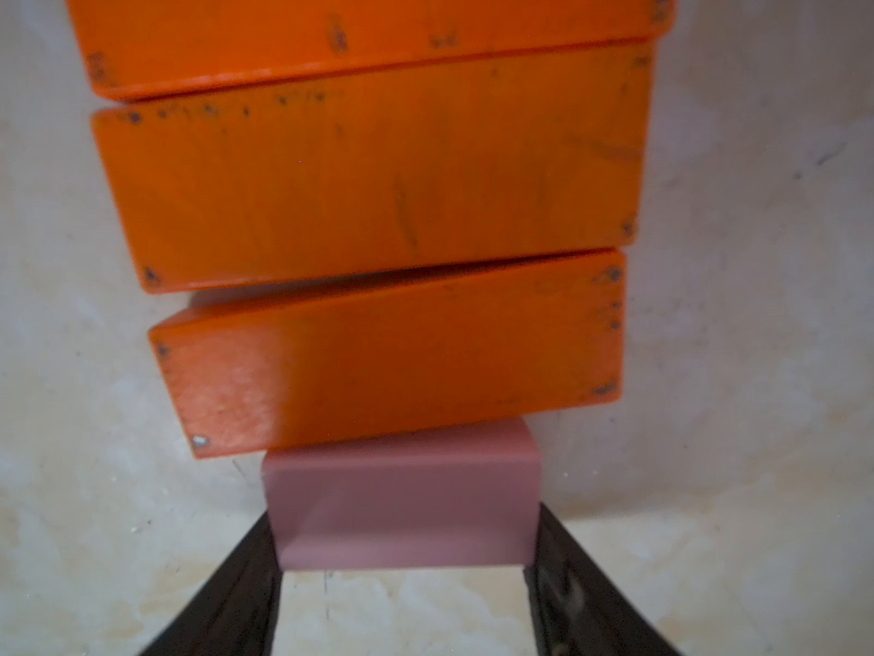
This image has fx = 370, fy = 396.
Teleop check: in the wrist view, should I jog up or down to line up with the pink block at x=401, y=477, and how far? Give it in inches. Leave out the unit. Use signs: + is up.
1.1

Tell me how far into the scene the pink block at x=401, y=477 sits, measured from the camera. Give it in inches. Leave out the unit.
3.0

